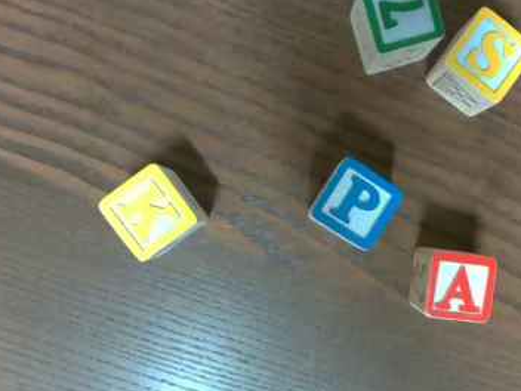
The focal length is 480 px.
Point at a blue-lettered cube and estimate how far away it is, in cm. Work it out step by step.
Position in the image: (360, 200)
Opposite edges: (325, 184), (386, 223)
Size in pixels = sqrt((386 - 325)^2 + (223 - 184)^2) = 72 px
Physical size ≈ 3.1 cm
Depth = focal length * physical size / size in pixels = 480 * 3.1 / 72 = 20.7 cm
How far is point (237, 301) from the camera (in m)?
0.233
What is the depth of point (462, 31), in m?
0.203
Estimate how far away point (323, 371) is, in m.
0.240
